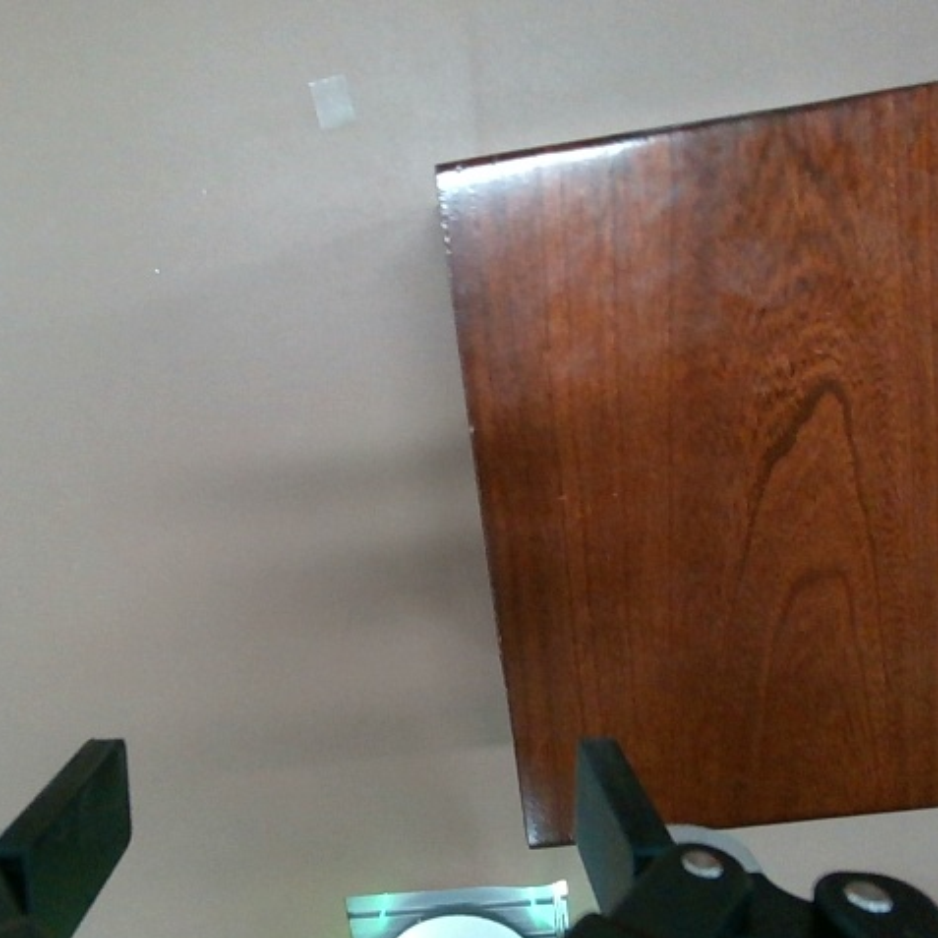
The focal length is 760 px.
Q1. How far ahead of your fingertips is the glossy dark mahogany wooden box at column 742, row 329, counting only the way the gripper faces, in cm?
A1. 17.3 cm

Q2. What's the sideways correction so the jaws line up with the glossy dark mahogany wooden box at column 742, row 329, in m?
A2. 0.157 m to the right

